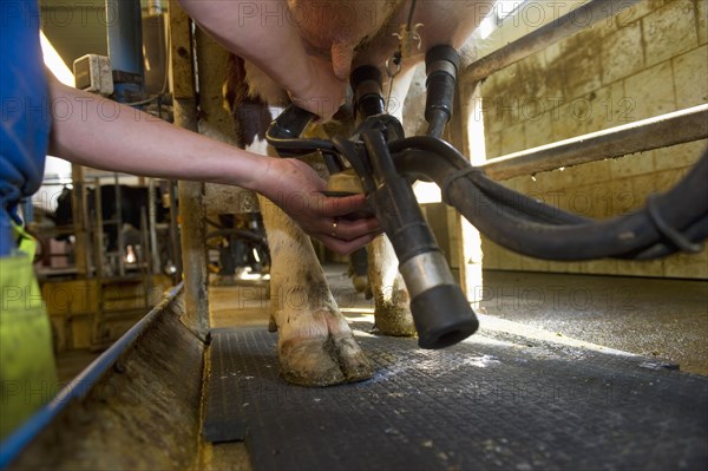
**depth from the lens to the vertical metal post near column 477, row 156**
roughly 1.91 m

